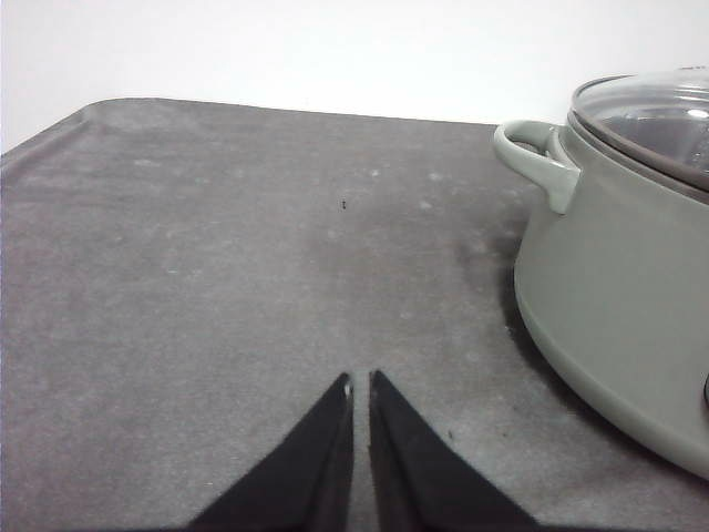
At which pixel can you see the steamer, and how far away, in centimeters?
[622, 277], 22.2 centimeters

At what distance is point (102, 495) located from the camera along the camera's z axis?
0.217 metres

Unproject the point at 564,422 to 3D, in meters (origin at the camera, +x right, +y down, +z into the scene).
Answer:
(0.104, 0.084, 0.270)

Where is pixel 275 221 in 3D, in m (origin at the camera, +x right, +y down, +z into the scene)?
(-0.081, -0.038, 0.435)

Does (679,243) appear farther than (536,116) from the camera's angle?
No

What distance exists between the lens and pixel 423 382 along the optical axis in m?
0.287

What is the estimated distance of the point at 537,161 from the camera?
0.249 meters

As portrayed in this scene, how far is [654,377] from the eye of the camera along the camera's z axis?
21.8cm

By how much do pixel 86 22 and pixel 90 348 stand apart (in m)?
0.529

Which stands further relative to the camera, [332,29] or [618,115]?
[332,29]

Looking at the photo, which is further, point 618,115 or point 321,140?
point 321,140

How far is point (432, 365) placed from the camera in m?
0.300

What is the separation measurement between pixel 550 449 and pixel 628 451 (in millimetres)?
41

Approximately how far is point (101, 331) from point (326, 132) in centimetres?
41.2

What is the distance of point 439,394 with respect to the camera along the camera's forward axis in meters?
0.280

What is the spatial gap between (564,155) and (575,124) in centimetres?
1.8

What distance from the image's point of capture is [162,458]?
235mm

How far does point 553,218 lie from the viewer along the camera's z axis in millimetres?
266
